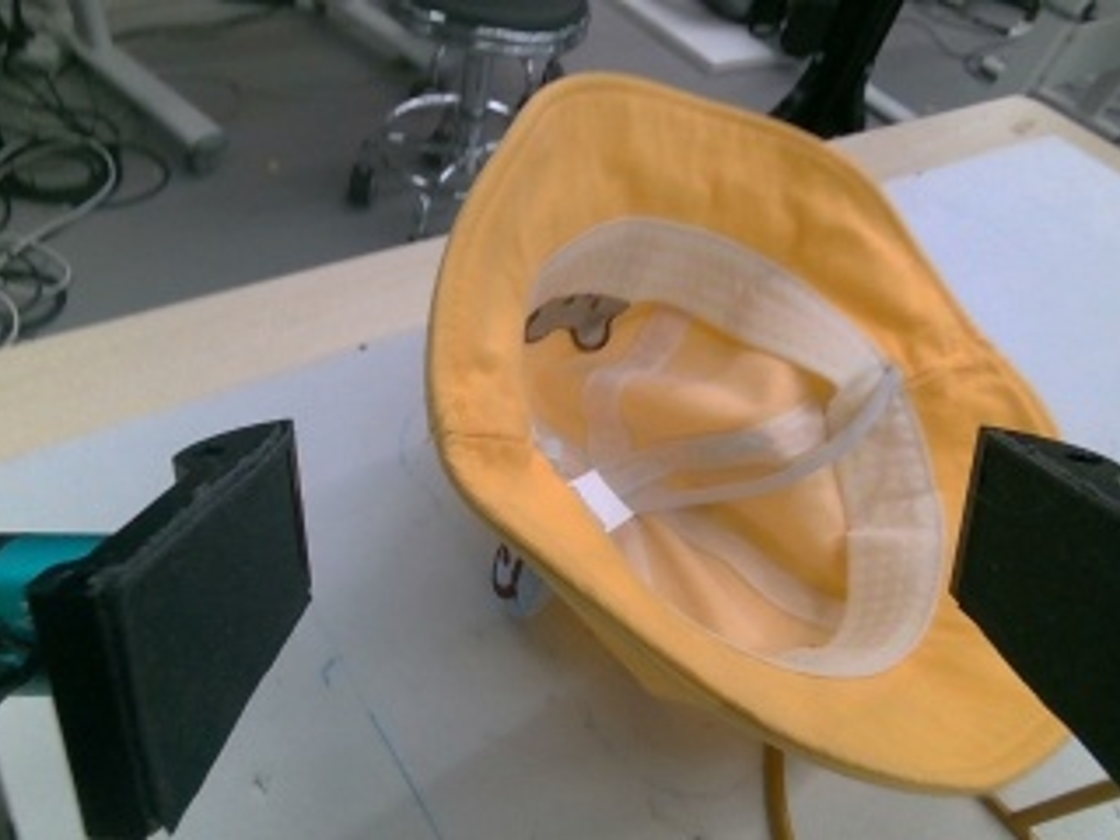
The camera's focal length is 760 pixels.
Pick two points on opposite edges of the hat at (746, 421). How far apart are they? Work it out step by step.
Actual span: about 18.8 cm
Endpoints: (494, 156), (1056, 746)
Span in pixels = sqrt((1056 - 494)^2 + (746 - 156)^2) = 815 px
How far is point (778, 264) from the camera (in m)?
0.277
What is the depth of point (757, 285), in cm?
27.7
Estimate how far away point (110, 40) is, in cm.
145.0
